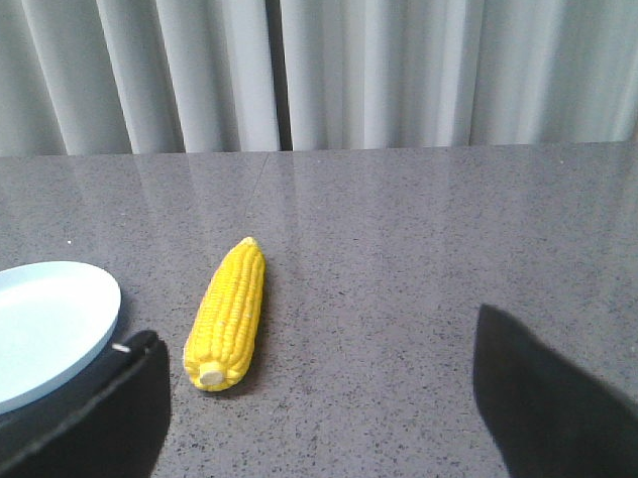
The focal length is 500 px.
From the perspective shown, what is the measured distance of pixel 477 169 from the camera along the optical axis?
68.5 centimetres

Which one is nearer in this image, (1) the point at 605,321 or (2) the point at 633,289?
(1) the point at 605,321

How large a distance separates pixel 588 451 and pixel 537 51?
0.733m

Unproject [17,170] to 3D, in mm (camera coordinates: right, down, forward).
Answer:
(-460, -104, 759)

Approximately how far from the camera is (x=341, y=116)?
2.554ft

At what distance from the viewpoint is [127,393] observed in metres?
0.094

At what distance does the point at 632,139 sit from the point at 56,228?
80.9 centimetres

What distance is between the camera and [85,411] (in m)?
0.080

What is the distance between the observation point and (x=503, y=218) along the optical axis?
0.570 meters

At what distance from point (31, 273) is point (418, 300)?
37.7cm

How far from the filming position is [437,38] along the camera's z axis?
0.698 meters

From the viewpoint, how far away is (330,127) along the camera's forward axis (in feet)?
2.605

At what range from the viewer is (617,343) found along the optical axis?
399 mm

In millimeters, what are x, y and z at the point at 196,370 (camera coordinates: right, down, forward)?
(-87, 93, 356)

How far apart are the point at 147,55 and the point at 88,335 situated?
0.479 m

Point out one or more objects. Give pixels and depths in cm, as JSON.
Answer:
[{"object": "plate", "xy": [50, 323], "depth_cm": 44.6}, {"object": "corn", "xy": [228, 314], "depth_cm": 38.2}]

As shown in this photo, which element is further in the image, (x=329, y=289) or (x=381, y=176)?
(x=381, y=176)

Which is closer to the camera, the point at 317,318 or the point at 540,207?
the point at 317,318
